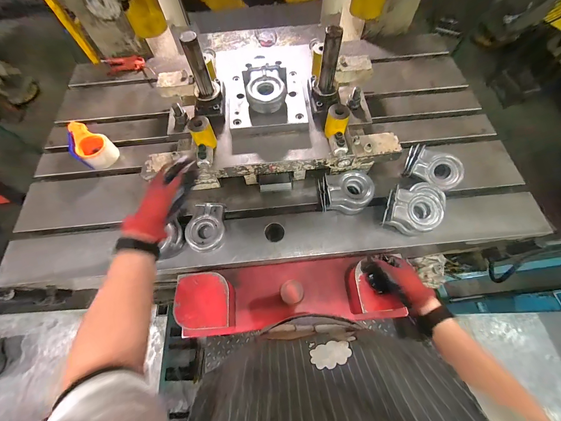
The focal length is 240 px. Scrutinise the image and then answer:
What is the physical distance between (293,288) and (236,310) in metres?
0.151

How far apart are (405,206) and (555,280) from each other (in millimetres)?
1149

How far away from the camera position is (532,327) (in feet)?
2.839

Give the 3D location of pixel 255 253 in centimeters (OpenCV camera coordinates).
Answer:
(-6.4, 11.1, 61.8)

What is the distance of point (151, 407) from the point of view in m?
0.253

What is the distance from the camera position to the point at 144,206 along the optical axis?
1.205 feet

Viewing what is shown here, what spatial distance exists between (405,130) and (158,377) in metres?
1.166

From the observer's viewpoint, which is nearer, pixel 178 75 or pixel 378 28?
pixel 178 75

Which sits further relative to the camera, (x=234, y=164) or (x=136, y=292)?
(x=234, y=164)

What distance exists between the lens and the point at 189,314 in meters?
0.527

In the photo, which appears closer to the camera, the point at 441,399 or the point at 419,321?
the point at 441,399

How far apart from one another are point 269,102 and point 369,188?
0.332 meters

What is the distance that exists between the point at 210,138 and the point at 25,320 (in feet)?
3.581

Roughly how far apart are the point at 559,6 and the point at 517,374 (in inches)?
95.80

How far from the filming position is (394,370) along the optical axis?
222mm

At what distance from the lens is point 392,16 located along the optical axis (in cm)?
85.6

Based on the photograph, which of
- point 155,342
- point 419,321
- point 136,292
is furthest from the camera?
point 155,342

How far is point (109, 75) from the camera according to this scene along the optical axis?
888 mm

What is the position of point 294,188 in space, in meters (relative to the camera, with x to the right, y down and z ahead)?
(0.041, -0.061, 0.678)

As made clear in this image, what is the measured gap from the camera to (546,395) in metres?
0.806

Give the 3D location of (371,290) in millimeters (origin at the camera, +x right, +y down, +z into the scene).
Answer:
(204, 177, 530)

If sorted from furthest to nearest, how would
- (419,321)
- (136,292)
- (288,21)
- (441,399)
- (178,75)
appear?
(178,75)
(419,321)
(288,21)
(136,292)
(441,399)

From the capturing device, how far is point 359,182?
2.001ft
